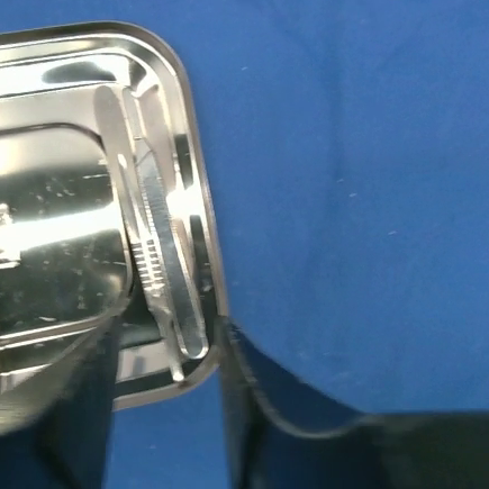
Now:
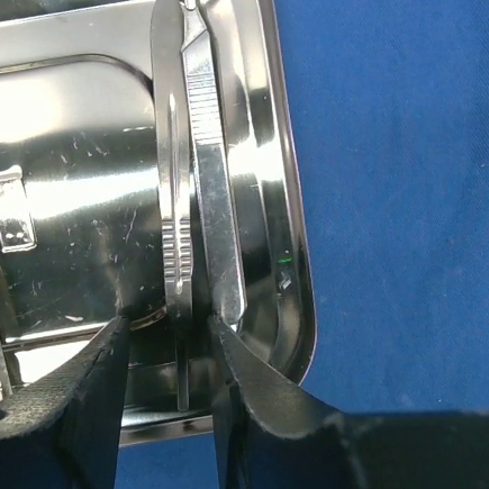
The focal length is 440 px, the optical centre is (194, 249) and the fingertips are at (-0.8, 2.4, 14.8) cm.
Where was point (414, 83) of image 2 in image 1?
[286, 125]
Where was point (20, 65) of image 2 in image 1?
[5, 130]
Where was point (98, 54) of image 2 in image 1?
[62, 123]
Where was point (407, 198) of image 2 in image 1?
[289, 206]
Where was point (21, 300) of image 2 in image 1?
[6, 306]
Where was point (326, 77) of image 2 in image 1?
[224, 124]
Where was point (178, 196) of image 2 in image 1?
[139, 227]
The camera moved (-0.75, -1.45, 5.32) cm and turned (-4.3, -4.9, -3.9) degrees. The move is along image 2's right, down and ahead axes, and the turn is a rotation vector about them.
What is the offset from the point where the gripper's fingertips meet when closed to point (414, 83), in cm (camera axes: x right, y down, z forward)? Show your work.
Match in image 1: (286, 125)
Lens distortion: small
Without the rotation = (286, 125) rotated by (4.3, 4.9, 3.9) degrees = (339, 93)
Parallax in x = 339 - 414 = -75 px
Pixels from centre = 339 - 194 = 145 px
Depth = (focal length · move right - pixels from centre · move ahead) / parallax = (440 · (-0.75) - 145 · 5.32) / (-75) = (-330 - 771.4) / (-75) = -1101.4 / (-75) = 14.7 cm
Right of the camera ≈ 7.5 cm
Down from the camera ≈ -5.6 cm
From the fingertips = (right, down, depth) - fingertips = (7.5, -5.6, 14.7) - (-0.8, 2.4, 14.8) = (8.3, -8.0, -0.1) cm
Would closing now pinch that exact spot? no
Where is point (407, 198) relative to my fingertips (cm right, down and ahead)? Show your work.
Match in image 1: (289, 206)
Lens distortion: small
Without the rotation = (289, 206) rotated by (4.3, 4.9, 3.9) degrees = (334, 179)
Parallax in x = 334 - 407 = -73 px
Pixels from centre = 334 - 194 = 140 px
Depth = (focal length · move right - pixels from centre · move ahead) / parallax = (440 · (-0.75) - 140 · 5.32) / (-73) = (-330 - 744.8) / (-73) = -1074.8 / (-73) = 14.7 cm
Right of the camera = (x - centre x) · depth / focal length = (407 - 194) · 14.7 / 440 = 7.1 cm
Down from the camera = (y - centre y) · depth / focal length = (198 - 249) · 14.7 / 440 = -1.7 cm
From the fingertips = (right, down, depth) - fingertips = (7.1, -1.7, 14.7) - (-0.8, 2.4, 14.8) = (7.9, -4.1, -0.1) cm
Would closing now pinch that exact spot? no
